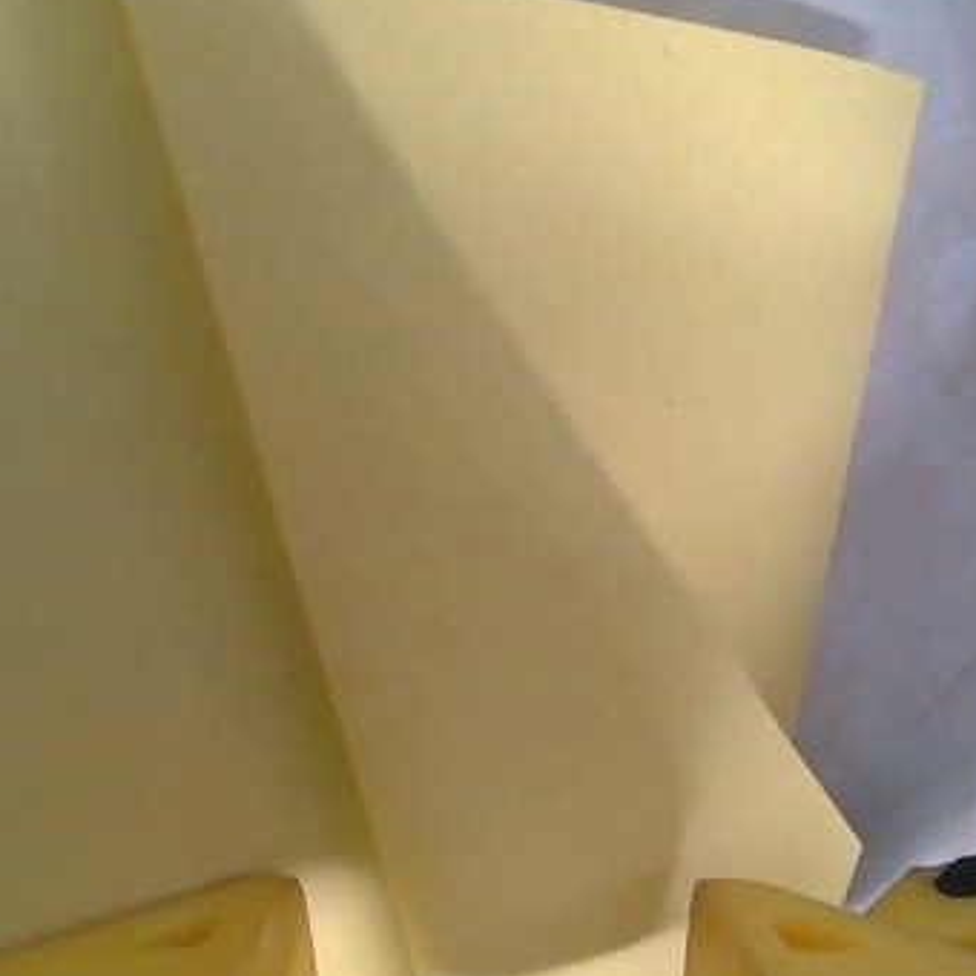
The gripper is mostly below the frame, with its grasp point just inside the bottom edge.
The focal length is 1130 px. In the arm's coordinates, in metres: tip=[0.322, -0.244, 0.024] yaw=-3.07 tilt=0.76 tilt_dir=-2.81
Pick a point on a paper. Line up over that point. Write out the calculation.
Paper: pixel (506, 222)
Spot straight below the gripper: (413, 878)
Error right in the image ≈ 0.010 m
Error up in the image ≈ 0.056 m
Image right, in the arm's axes = (cos(yaw), sin(yaw)) = (cos(-3.07), sin(-3.07)) = (-0.997, -0.072)
Image up, in the arm's axes = (-sin(yaw), cos(yaw)) = (0.072, -0.997)
Move = error right × image right + error up × image up = 0.010 × (-0.997, -0.072) + 0.056 × (0.072, -0.997) = (-0.006, -0.057) m
Goal = tip + move = (0.322, -0.244) + (-0.006, -0.057) = (0.316, -0.301) m
Distance to move = √((-0.006)² + (-0.057)²) = 0.057 m
Lined up before the move (within 0.02 m)? 0.057 ≥ 0.02, so no
